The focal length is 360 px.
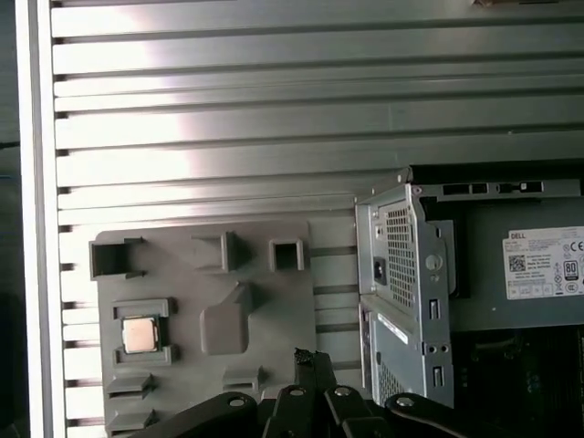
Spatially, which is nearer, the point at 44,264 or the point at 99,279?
the point at 99,279

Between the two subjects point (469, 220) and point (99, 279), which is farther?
point (99, 279)

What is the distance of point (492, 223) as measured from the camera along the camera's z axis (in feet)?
0.73

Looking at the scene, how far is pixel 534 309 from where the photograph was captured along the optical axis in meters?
0.22

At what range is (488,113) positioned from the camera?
0.39 m

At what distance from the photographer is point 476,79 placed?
0.39m

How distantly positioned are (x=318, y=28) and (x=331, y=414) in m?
0.39

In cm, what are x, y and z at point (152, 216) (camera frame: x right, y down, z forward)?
(-14.5, -0.7, 37.5)

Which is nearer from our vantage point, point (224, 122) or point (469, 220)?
point (469, 220)

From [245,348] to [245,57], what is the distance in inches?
11.78

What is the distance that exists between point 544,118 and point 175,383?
18.94 inches

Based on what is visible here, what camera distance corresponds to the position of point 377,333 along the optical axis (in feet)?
1.00

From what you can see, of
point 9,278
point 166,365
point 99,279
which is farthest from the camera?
point 9,278

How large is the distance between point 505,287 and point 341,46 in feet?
0.96

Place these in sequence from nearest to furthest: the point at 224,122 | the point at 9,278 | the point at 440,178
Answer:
the point at 440,178, the point at 224,122, the point at 9,278

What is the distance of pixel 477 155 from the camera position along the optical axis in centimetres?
38.5

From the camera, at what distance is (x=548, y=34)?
1.285 ft

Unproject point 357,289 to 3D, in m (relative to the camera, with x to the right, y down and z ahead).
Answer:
(0.068, 0.070, 0.380)

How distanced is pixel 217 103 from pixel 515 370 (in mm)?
411

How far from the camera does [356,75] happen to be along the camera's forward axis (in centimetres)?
38.5

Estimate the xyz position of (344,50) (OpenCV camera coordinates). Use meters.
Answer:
(0.056, -0.186, 0.386)

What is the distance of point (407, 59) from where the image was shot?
1.269 feet

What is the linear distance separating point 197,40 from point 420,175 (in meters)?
0.30
